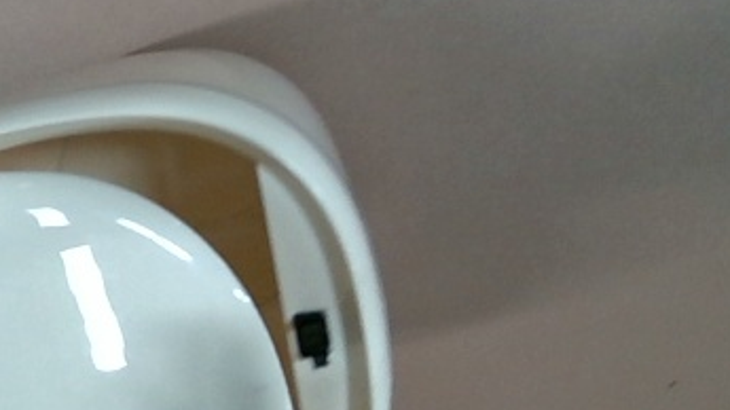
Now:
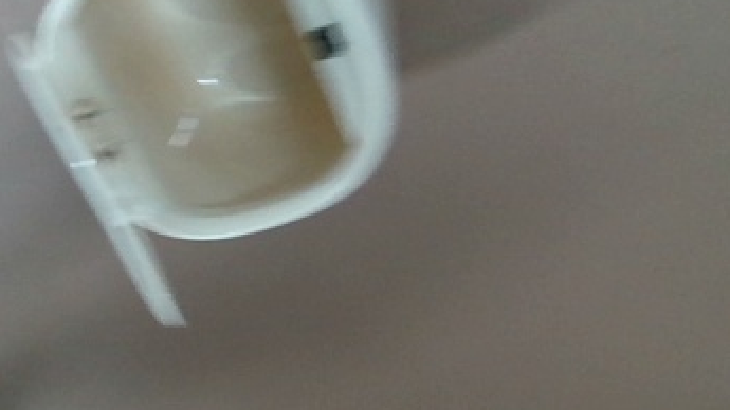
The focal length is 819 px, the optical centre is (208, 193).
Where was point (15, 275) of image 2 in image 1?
out of view
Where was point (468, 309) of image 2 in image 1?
out of view
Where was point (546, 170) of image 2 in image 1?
out of view
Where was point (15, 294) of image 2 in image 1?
out of view
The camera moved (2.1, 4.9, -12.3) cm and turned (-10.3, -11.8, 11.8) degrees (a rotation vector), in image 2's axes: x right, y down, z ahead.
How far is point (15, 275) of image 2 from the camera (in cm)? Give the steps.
Same point in image 1: out of view, so can't triangulate
Depth by eye ~ 56.4 cm
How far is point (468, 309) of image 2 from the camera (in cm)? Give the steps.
Same point in image 1: out of view, so can't triangulate
Depth by eye ~ 49.5 cm
